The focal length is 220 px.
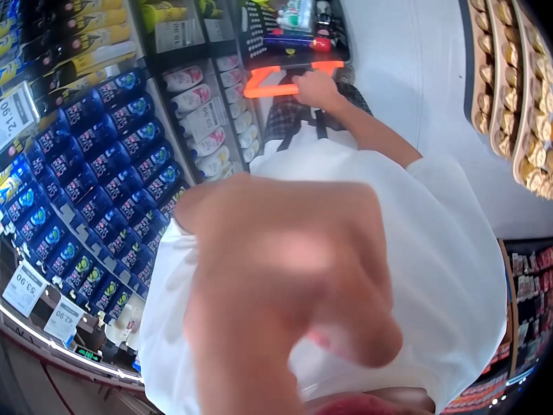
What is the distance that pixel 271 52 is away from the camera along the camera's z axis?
2.435 feet

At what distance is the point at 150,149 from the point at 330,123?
54.7cm

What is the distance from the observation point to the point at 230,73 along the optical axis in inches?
37.87

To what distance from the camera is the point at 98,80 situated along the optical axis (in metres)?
0.403

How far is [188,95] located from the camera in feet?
2.427

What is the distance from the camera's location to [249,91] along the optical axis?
0.512 meters

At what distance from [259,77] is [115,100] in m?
0.460

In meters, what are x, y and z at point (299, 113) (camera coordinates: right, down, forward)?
(0.078, -0.294, 0.625)

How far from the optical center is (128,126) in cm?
50.0

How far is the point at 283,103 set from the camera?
2.172ft

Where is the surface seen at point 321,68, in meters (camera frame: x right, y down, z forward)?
(0.151, -0.424, 0.550)

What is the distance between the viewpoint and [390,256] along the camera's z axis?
173mm

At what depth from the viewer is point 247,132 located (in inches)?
48.62

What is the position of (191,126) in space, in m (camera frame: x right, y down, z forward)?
(-0.349, -0.335, 0.794)
